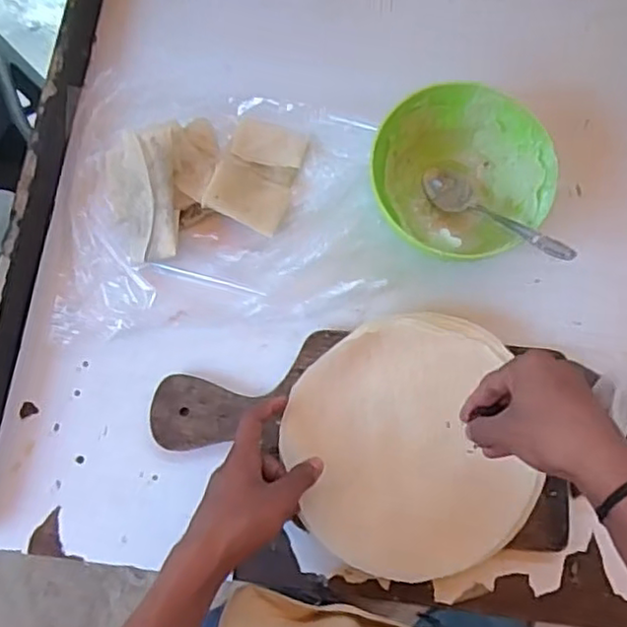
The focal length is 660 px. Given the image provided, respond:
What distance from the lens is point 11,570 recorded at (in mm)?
1232

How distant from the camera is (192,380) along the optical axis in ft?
1.836

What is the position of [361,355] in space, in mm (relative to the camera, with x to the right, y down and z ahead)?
(40, 35, 554)

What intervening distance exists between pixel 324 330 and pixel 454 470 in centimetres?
16.0

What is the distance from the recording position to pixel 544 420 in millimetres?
399

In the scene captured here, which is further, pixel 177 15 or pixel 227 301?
pixel 177 15

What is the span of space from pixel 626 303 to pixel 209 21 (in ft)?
1.561

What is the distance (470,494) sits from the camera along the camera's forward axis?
53.5cm

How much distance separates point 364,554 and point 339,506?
1.69 inches

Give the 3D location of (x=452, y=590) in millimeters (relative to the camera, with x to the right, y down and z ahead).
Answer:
(112, 223, 530)

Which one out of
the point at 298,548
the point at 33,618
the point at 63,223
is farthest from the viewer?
the point at 33,618

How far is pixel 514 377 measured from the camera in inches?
17.22

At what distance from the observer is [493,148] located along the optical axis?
0.585m

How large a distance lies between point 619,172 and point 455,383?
262 mm

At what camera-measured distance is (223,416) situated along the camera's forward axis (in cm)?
54.9

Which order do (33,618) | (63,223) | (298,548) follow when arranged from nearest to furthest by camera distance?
1. (298,548)
2. (63,223)
3. (33,618)

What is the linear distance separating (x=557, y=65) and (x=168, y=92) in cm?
38.0

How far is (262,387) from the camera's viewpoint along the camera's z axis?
0.563 metres

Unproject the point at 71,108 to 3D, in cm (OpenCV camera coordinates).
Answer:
(-22.4, -19.0, 60.9)

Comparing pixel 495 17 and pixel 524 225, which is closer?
pixel 524 225

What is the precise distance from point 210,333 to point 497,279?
0.261m

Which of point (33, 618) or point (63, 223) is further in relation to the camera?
point (33, 618)

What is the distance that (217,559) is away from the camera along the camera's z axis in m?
0.424
